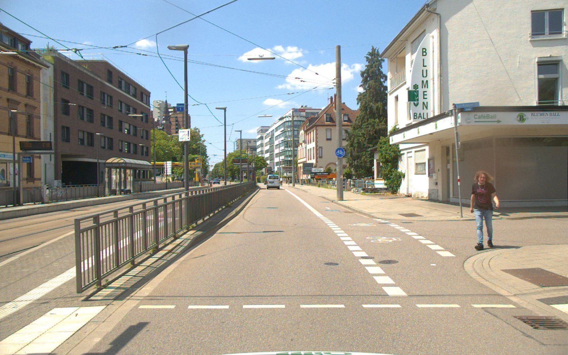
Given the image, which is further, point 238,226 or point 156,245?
point 238,226

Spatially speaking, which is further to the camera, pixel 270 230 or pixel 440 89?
pixel 440 89

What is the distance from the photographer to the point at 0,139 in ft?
134

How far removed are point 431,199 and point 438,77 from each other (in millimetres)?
6254

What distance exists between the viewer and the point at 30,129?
46630 mm

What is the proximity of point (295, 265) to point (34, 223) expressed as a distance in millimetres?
13905

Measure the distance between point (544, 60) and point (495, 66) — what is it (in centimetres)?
227

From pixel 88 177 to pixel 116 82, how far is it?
601 inches

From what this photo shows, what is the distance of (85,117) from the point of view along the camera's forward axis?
195 feet

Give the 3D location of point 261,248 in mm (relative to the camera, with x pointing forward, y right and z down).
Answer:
(10052, -562, 1482)

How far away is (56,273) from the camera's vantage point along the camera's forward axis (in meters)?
7.43

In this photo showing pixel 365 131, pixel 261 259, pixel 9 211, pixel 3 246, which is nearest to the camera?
pixel 261 259

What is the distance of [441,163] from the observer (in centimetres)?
2488

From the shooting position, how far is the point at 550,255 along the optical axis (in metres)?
8.73

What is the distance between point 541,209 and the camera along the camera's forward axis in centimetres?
1782

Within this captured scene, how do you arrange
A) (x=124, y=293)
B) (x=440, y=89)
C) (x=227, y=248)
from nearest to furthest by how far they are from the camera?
(x=124, y=293) < (x=227, y=248) < (x=440, y=89)

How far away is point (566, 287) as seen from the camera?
6.48m

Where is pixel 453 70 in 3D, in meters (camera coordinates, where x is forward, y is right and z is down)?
(25.14, 8.69, -5.22)

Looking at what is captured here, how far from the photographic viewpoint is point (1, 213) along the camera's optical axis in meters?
19.5

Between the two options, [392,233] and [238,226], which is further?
[238,226]

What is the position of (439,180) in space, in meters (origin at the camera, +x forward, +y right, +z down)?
(25.27, 7.98, 0.30)

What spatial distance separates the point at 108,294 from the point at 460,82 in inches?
904

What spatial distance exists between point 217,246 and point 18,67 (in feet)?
139
